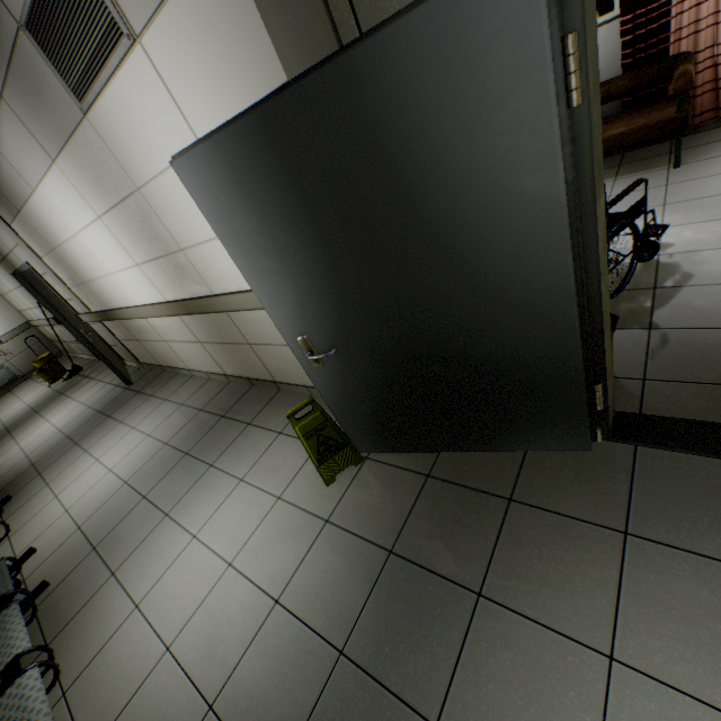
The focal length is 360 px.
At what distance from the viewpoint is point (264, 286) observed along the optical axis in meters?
1.84

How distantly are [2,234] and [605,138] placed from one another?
835 cm

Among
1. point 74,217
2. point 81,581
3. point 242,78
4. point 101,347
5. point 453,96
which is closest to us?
point 453,96

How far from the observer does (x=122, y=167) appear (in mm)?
2639

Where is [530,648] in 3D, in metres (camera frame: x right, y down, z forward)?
(0.68, 1.15, 1.44)

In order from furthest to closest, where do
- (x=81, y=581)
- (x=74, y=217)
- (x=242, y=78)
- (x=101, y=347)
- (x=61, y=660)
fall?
1. (x=101, y=347)
2. (x=74, y=217)
3. (x=81, y=581)
4. (x=61, y=660)
5. (x=242, y=78)

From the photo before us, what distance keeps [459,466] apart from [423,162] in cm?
169

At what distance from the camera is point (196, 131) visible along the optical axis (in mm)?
2023

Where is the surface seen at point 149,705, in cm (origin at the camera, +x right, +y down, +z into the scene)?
(-110, 180, 188)

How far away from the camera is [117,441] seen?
14.7ft

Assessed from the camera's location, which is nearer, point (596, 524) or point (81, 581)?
point (596, 524)

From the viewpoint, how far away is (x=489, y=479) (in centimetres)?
207

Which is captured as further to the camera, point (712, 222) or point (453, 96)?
point (712, 222)

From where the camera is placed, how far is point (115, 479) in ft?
12.4

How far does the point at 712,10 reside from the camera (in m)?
3.76

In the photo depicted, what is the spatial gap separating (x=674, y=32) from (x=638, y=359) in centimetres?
433

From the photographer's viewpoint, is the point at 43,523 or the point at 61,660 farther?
the point at 43,523

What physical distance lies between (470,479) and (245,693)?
5.10 ft

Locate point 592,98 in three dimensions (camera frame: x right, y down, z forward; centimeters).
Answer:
(72, -82, 113)

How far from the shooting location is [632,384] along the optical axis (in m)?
2.16

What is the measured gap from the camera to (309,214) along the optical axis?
1.52 meters

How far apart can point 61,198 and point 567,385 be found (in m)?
4.65

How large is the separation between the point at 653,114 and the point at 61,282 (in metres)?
8.05
